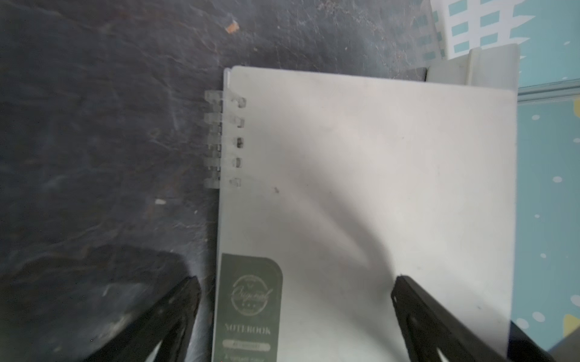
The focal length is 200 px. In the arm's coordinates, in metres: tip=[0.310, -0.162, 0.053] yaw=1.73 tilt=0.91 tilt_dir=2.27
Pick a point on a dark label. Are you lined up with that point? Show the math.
Dark label: at (249, 300)
Where the gripper would land if lowered straight down: (280, 283)
Error right in the image ≈ -0.010 m
Error up in the image ≈ -0.010 m
Image right, in the arm's axes = (cos(yaw), sin(yaw)) = (cos(1.73), sin(1.73)) = (-0.159, 0.987)
Image up, in the arm's axes = (-sin(yaw), cos(yaw)) = (-0.987, -0.159)
Move = error right × image right + error up × image up = -0.010 × (-0.159, 0.987) + (-0.010) × (-0.987, -0.159) = (0.011, -0.008) m
Goal = tip + move = (0.310, -0.162) + (0.011, -0.008) = (0.321, -0.170) m
Length of the move = √(0.011² + (-0.008)²) = 0.014 m
Lined up (within 0.02 m)? 0.014 < 0.02, so yes
